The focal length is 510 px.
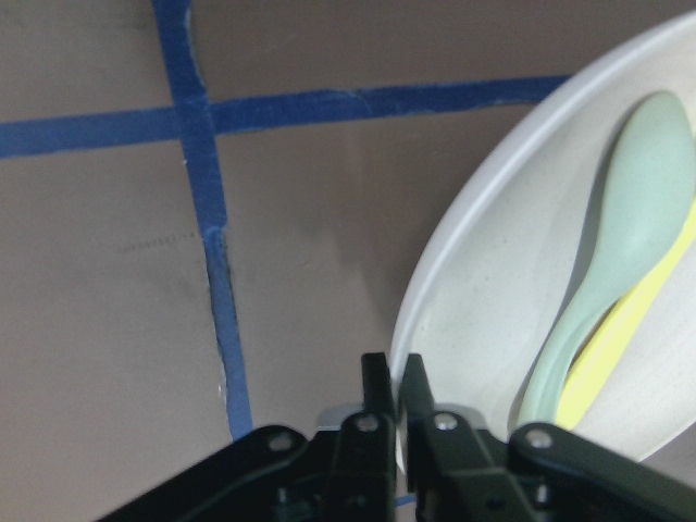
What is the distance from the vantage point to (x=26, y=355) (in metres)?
0.18

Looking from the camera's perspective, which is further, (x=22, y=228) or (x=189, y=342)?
(x=189, y=342)

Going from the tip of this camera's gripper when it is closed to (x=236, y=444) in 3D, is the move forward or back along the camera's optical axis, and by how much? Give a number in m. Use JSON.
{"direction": "back", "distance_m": 0.055}

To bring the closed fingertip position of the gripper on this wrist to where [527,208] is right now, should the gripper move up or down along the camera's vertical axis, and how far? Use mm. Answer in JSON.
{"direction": "up", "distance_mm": 54}

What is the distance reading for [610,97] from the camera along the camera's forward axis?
0.445 ft

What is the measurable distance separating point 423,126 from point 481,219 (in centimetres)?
4.8

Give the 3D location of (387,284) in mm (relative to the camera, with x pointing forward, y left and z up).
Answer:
(209, -13, -10)

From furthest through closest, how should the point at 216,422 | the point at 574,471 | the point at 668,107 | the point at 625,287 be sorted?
the point at 216,422 > the point at 625,287 > the point at 668,107 > the point at 574,471

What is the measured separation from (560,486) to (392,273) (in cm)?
11.9

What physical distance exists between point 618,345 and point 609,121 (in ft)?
0.30

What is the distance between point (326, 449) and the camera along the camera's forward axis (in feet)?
0.36

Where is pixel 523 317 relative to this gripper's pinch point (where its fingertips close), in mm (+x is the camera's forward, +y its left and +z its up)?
(16, -46, 19)

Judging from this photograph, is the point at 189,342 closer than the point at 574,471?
No

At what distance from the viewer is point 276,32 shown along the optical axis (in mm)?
147

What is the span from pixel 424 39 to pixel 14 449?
8.51 inches

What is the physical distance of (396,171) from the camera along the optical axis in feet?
0.60

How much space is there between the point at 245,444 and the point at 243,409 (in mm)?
126

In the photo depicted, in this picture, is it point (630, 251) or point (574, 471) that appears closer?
point (574, 471)

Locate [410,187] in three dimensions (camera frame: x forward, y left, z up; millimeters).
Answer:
(188, -20, 27)

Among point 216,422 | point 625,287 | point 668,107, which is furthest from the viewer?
point 216,422

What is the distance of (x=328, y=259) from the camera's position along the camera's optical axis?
19.5 cm

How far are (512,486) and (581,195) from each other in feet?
0.32

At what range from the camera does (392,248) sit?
0.657 feet

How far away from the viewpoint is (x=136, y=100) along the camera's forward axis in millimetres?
145

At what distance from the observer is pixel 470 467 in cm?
9.2

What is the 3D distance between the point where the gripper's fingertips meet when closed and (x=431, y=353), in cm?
1.7

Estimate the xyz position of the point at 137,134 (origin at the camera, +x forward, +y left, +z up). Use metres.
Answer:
(0.150, 0.065, 0.037)
